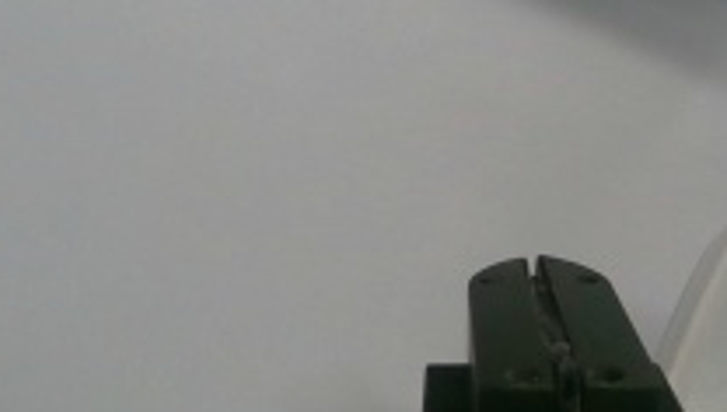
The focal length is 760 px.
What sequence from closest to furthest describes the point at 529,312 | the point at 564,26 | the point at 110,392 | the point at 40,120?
the point at 529,312 < the point at 110,392 < the point at 564,26 < the point at 40,120

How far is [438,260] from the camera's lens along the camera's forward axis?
0.593ft

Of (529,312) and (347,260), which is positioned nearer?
(529,312)

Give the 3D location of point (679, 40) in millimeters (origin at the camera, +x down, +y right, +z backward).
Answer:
(-44, 84, -197)

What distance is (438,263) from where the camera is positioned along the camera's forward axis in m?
0.180

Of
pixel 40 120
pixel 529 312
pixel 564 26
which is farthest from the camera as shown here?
pixel 40 120

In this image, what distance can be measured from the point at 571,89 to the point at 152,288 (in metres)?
0.118

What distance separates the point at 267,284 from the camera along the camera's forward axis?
0.188 metres

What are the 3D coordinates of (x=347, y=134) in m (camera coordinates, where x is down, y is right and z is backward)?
(-0.019, -0.003, -0.206)

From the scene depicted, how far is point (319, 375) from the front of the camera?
173mm

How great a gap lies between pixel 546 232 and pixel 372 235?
4.3cm

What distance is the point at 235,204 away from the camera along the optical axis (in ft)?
0.664

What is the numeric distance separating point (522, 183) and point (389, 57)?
56 millimetres

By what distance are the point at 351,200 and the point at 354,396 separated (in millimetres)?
51

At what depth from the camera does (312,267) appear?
188 mm

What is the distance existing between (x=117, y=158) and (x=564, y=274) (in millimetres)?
146

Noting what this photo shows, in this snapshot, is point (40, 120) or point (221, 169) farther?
point (40, 120)

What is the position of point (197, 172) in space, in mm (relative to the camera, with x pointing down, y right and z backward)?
(-8, -43, -210)

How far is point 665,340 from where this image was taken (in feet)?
0.515

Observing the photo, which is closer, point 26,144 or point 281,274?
point 281,274

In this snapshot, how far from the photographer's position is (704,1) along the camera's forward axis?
0.663ft

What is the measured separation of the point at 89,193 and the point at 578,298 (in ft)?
0.508

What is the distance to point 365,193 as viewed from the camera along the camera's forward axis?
0.641 ft
